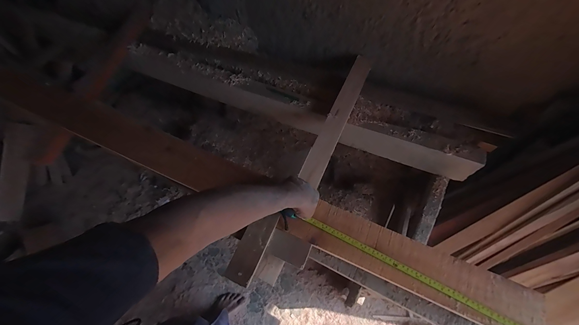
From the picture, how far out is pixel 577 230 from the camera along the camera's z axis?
26.45 inches

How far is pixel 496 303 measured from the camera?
51.2 centimetres

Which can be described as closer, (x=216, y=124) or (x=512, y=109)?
(x=512, y=109)

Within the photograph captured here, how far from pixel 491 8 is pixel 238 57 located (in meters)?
0.817

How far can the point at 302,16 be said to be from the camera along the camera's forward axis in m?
0.892

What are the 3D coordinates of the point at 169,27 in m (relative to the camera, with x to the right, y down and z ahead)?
(-0.501, -0.564, 1.022)

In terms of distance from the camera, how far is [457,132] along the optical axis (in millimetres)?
837

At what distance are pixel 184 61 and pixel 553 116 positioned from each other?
50.29 inches

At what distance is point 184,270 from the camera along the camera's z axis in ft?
4.015

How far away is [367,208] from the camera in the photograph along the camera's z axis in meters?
1.332

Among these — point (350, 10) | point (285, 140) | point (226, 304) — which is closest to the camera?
point (350, 10)

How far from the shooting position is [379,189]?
4.396 feet

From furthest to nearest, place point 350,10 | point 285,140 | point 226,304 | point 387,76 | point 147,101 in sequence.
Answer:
1. point 147,101
2. point 285,140
3. point 226,304
4. point 387,76
5. point 350,10

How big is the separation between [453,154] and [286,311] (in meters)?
0.994

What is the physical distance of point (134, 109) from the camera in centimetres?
170.7

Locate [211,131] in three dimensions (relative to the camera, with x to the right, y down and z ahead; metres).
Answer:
(-0.471, -0.188, 1.475)

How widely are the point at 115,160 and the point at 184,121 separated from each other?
18.46 inches

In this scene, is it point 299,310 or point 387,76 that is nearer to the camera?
point 387,76

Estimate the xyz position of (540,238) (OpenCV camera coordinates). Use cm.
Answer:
(76.4, 23.2, 74.3)

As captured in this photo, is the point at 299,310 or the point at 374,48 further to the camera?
the point at 299,310

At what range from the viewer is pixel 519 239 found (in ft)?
2.586

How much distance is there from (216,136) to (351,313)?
1180mm

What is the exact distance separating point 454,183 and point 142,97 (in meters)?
1.912
